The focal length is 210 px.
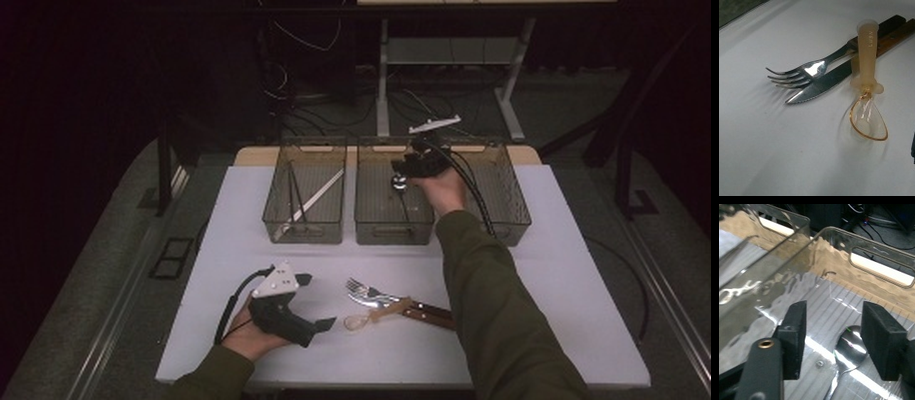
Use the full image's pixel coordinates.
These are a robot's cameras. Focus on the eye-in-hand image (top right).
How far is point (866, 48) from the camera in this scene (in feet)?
0.640

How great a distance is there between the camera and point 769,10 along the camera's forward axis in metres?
0.252

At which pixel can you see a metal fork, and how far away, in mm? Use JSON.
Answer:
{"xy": [804, 72], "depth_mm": 187}

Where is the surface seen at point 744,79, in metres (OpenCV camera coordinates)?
(-0.062, -0.015, 0.173)

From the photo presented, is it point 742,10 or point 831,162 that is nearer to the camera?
point 831,162

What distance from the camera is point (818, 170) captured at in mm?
136

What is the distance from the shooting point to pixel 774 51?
20.3 cm

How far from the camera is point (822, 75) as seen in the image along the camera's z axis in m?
0.189

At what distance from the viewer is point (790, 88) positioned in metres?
0.176

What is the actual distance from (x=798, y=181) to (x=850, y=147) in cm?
4.5

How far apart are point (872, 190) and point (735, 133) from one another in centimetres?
9.7

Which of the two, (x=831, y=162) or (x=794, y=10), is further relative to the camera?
(x=794, y=10)

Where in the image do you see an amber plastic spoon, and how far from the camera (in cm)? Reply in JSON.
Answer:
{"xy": [866, 57], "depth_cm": 18.9}

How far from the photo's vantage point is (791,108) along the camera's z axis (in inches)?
6.44

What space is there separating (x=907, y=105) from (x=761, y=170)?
132 mm

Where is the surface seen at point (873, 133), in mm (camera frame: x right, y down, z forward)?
(41, 26, 162)

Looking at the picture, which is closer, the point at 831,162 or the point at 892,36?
the point at 831,162

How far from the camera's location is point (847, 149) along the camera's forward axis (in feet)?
0.490

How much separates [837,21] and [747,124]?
0.174 m

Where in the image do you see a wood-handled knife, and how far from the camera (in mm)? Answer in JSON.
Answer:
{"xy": [818, 87], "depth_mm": 177}
